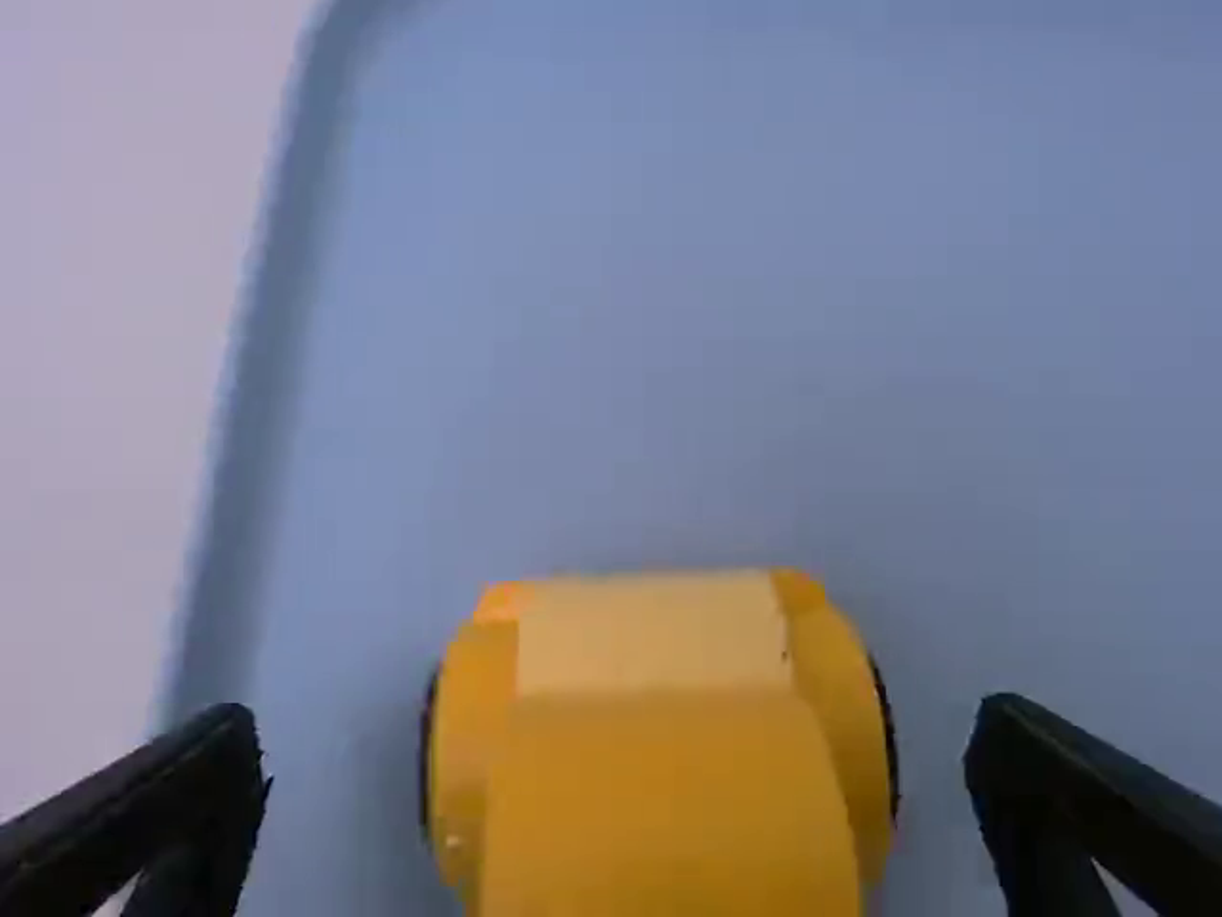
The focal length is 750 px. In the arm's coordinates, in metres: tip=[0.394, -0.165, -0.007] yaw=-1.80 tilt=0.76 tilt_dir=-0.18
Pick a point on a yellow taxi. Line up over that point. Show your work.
Yellow taxi: at (659, 767)
Where the gripper would land: (618, 742)
Offset right in the image ≈ 0.005 m
Offset up in the image ≈ -0.002 m
Image right, in the arm's axes = (cos(yaw), sin(yaw)) = (cos(-1.80), sin(-1.80)) = (-0.227, -0.974)
Image up, in the arm's axes = (-sin(yaw), cos(yaw)) = (0.974, -0.227)
Move = offset right × image right + offset up × image up = 0.005 × (-0.227, -0.974) + (-0.002) × (0.974, -0.227) = (-0.003, -0.004) m
Target = tip + move = (0.394, -0.165) + (-0.003, -0.004) = (0.391, -0.169) m
Length of the move = √((-0.003)² + (-0.004)²) = 0.005 m
Lined up before moving (within 0.02 m)? 0.005 < 0.02, so yes
